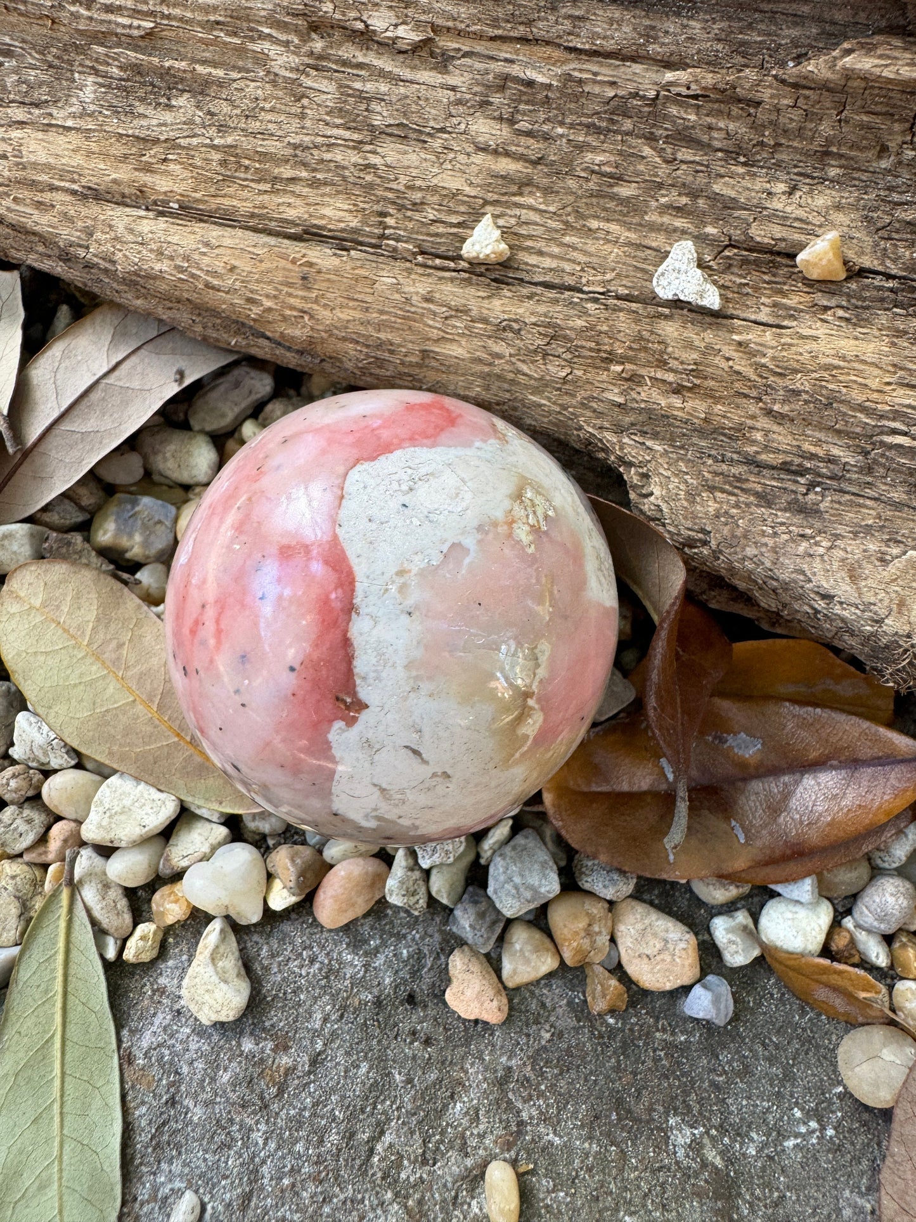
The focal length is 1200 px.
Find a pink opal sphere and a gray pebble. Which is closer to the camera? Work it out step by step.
Pink opal sphere: at (392, 617), depth: about 14.2 cm
Gray pebble: at (522, 875), depth: about 18.6 cm
Comparison: 14.2 < 18.6
Answer: pink opal sphere
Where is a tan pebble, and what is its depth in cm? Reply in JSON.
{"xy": [216, 976], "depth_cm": 18.2}
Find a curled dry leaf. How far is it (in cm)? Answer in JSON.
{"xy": [669, 649], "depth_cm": 16.8}
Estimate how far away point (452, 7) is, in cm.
16.2
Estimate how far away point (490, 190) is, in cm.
16.9
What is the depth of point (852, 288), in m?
0.16
